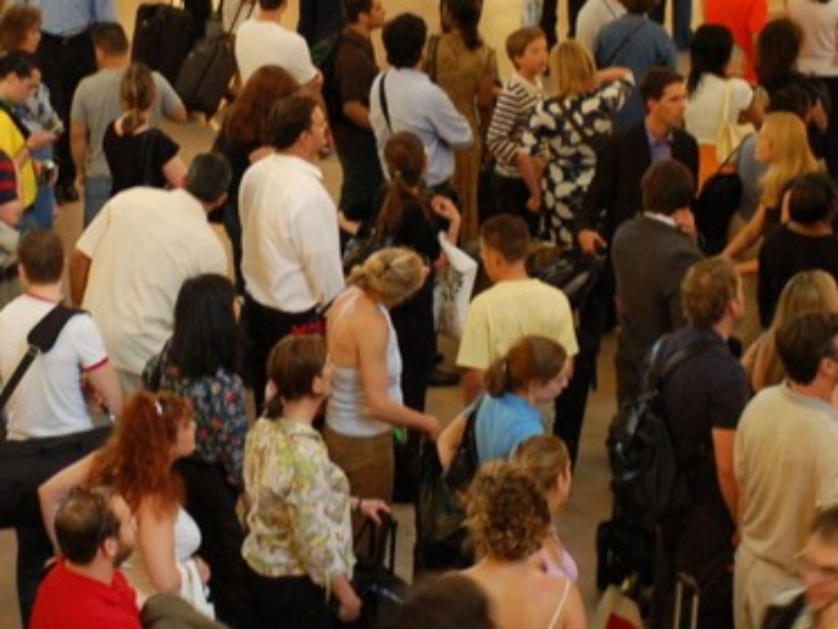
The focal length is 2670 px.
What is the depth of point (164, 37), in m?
12.664
